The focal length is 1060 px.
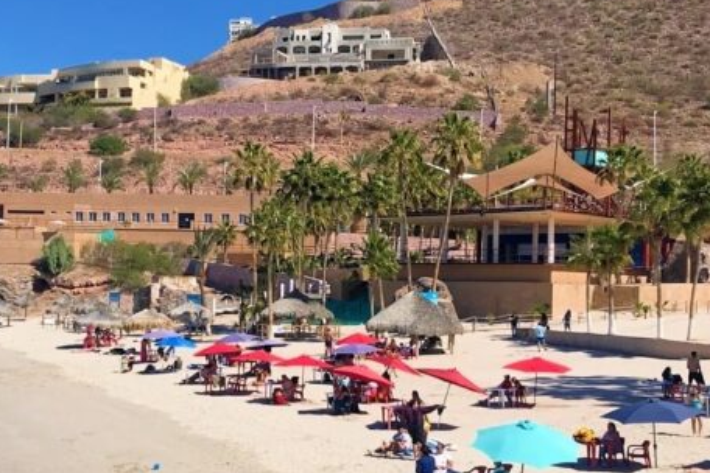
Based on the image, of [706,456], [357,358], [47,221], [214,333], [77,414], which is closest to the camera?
[706,456]

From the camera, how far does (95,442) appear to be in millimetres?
23408

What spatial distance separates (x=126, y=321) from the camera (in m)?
49.6

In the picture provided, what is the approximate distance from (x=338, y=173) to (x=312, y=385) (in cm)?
2198

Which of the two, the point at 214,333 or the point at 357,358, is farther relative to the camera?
the point at 214,333

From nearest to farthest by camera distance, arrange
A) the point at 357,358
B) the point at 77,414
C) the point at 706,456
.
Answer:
the point at 706,456, the point at 77,414, the point at 357,358

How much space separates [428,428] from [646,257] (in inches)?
1424

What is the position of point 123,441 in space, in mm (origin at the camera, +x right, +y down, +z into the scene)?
(-5204, 4615, 23325)

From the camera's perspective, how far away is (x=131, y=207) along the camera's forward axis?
243 ft

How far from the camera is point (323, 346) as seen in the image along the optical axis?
127 ft

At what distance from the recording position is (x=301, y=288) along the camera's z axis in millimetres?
52592

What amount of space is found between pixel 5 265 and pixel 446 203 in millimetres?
30576

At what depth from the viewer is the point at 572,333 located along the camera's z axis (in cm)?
3730

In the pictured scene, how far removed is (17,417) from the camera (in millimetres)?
27634

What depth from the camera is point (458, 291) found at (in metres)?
49.6

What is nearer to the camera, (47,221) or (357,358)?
(357,358)

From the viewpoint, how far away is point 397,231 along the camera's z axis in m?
64.2

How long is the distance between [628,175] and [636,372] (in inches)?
1078

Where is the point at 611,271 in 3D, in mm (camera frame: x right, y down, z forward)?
(9670, 1350, 41001)

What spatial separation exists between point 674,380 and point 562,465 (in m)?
7.11

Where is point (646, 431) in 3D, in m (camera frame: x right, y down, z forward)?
(5.90, 3.98, 21.90)

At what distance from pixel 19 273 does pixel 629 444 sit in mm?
53713

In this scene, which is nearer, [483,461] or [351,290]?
[483,461]
